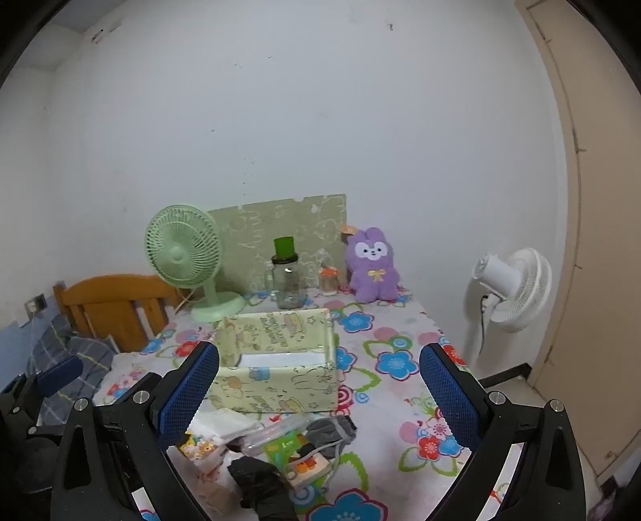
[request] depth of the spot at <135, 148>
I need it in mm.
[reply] About 613 millimeters.
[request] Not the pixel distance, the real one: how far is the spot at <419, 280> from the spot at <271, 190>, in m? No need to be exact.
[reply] About 0.56 meters.
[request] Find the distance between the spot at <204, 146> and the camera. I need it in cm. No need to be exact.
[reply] About 64 centimeters.
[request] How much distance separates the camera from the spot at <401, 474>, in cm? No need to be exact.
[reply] About 21 centimeters.
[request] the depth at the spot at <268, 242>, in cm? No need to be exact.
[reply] About 75 centimeters.
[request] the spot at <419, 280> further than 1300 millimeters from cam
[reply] No.
